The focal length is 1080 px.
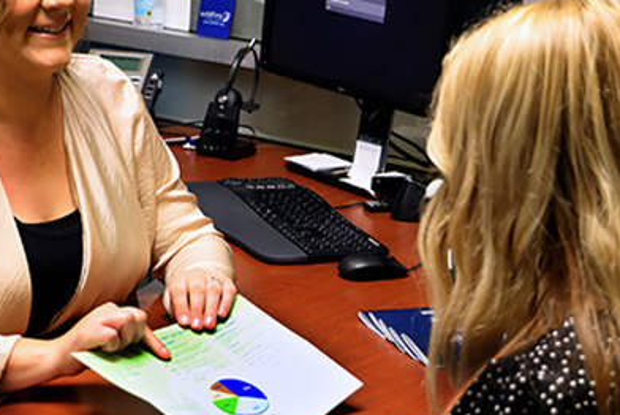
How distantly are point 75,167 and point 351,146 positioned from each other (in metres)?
1.11

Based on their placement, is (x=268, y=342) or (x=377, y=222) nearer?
(x=268, y=342)

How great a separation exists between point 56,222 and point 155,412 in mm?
405

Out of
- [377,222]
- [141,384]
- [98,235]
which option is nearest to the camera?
[141,384]

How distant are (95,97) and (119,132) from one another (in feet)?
0.23

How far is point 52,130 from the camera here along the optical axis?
168 cm

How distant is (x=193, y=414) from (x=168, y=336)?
0.22 m

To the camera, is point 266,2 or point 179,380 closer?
point 179,380

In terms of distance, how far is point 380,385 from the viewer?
1431mm

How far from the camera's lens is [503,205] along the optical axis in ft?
3.10

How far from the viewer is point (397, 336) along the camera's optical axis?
1.57 m

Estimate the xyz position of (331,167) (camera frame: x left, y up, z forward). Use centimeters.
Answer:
(-5, 9, 241)

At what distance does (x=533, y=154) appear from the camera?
92 cm

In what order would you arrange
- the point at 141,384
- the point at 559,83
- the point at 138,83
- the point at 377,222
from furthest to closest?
the point at 138,83, the point at 377,222, the point at 141,384, the point at 559,83

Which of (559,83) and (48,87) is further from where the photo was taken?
(48,87)

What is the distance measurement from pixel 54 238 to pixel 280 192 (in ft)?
2.15

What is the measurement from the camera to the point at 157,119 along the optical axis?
2880 millimetres

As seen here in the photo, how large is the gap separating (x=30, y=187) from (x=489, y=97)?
887 millimetres

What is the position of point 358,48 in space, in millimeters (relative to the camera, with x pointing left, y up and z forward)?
(-102, 337, 2297)

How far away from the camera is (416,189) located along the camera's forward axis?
6.97ft

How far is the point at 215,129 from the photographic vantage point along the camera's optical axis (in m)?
2.51

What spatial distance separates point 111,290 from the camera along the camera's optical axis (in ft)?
5.43

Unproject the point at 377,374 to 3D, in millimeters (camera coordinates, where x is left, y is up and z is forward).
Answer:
(-90, -225, 1460)
